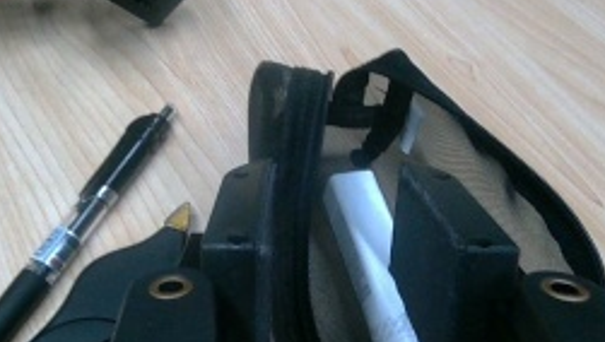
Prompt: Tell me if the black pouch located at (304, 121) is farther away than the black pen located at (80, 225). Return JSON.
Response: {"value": false}

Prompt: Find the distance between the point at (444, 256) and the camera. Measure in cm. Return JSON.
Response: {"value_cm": 8.0}

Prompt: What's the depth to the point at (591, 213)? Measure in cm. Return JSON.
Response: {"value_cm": 25.5}

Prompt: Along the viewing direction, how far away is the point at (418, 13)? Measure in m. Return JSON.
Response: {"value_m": 0.326}

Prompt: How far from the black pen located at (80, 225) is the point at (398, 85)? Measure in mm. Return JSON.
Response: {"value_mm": 135}

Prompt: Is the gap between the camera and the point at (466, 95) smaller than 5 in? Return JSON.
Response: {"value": false}

